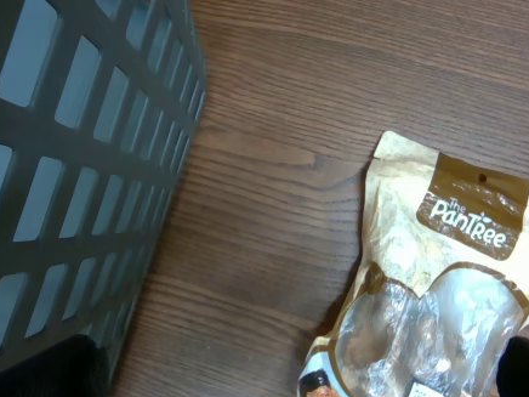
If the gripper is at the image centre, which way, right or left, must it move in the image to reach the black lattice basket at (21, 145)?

left

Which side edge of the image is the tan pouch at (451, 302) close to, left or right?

right

